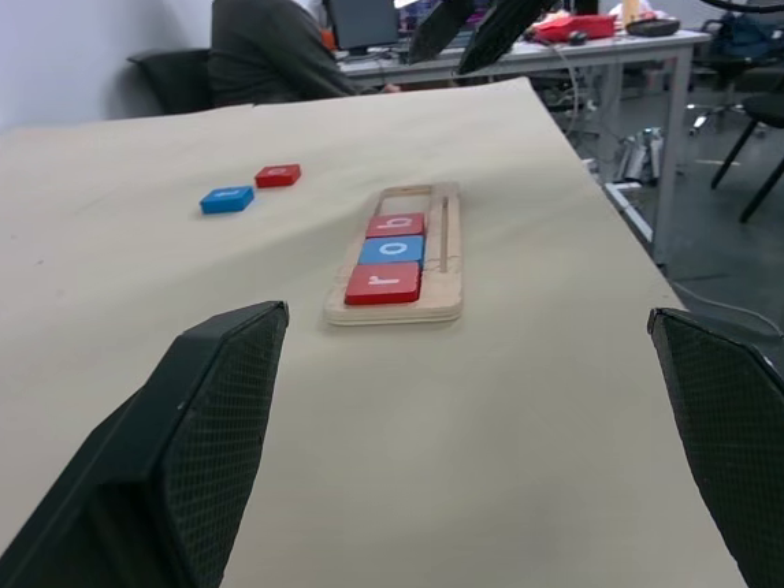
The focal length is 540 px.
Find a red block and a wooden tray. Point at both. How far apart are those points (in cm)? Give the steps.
Red block: at (374, 283), depth ~ 24.1 cm
Wooden tray: at (438, 304), depth ~ 23.0 cm
Difference in the image plane ~ 3.0 cm
Depth difference = 24.1 - 23.0 = 1.1 cm
Distance = sqrt(difference in the image plane**2 + depth difference**2) = sqrt(3.0**2 + 1.1**2) = 3.2 cm
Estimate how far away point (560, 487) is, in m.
0.143
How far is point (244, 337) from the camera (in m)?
0.081
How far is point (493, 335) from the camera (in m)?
0.215
